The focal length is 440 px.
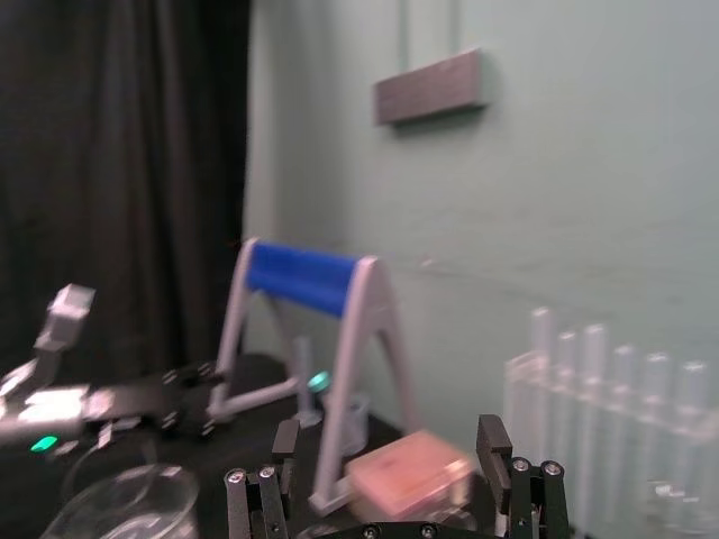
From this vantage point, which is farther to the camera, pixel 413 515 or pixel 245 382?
pixel 245 382

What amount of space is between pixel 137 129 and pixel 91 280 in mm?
421

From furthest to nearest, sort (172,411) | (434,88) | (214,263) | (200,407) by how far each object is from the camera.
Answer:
(214,263) > (434,88) > (200,407) > (172,411)

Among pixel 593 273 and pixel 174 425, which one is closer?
pixel 174 425

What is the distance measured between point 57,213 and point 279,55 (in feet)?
2.391

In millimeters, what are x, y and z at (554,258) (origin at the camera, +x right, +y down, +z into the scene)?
(305, -29, 707)

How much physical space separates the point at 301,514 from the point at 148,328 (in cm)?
78.8

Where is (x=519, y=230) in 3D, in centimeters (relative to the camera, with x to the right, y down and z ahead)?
(26.3, -7.8, 74.7)

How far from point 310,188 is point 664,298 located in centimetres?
88.2

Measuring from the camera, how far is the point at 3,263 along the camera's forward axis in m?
1.089

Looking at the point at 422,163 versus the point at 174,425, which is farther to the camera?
the point at 422,163

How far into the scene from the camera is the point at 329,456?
478 millimetres

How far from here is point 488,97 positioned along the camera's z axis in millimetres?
758

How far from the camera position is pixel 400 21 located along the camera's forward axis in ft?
2.910

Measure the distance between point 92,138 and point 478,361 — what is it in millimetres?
1079

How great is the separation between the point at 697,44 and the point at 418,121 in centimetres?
46.3

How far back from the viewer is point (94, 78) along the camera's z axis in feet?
3.589

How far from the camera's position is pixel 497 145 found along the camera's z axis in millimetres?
760

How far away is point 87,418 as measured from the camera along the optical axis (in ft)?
1.485

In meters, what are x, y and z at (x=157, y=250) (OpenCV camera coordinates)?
(-0.503, -0.063, 1.075)

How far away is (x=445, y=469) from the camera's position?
18.38 inches

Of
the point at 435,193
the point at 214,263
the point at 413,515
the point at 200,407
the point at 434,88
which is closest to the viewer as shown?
the point at 413,515

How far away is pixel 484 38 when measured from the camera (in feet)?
2.459
